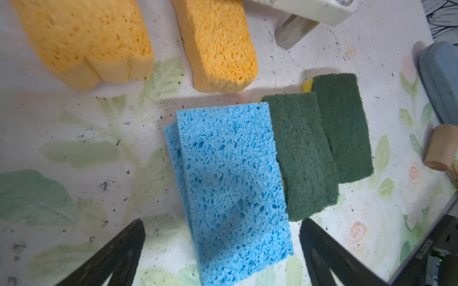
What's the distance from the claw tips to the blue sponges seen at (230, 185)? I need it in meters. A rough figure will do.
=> 0.03
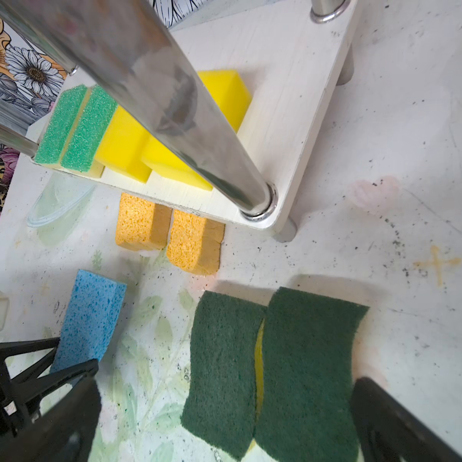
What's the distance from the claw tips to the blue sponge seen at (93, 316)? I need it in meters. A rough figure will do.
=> 0.24
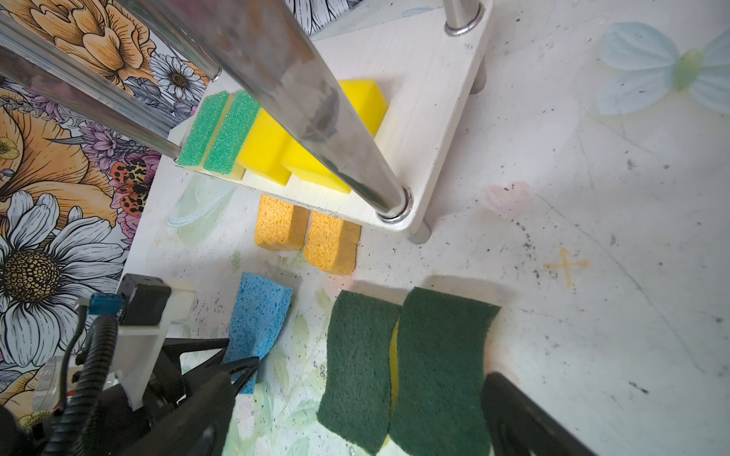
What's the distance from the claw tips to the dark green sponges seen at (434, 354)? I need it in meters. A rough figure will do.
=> 0.12
